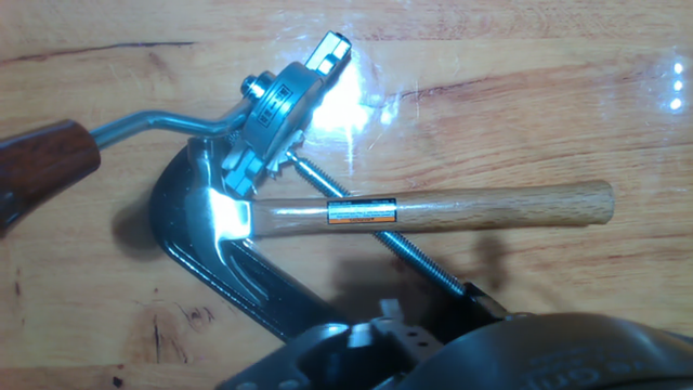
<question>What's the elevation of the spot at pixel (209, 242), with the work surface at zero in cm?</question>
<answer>4.3</answer>
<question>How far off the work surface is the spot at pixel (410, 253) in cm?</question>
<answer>2.1</answer>
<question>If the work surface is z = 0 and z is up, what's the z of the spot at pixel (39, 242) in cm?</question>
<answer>0.0</answer>
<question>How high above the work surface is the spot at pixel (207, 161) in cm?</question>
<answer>4.1</answer>
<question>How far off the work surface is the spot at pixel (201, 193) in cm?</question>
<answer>4.4</answer>
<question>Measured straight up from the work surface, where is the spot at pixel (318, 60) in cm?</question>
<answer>3.0</answer>
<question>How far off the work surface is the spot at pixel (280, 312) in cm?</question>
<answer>1.7</answer>
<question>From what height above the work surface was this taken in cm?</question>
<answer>42.2</answer>
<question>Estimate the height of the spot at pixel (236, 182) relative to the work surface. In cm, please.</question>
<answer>3.0</answer>
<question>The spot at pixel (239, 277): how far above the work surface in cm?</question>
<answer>3.2</answer>
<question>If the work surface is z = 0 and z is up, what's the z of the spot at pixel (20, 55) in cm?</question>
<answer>0.0</answer>
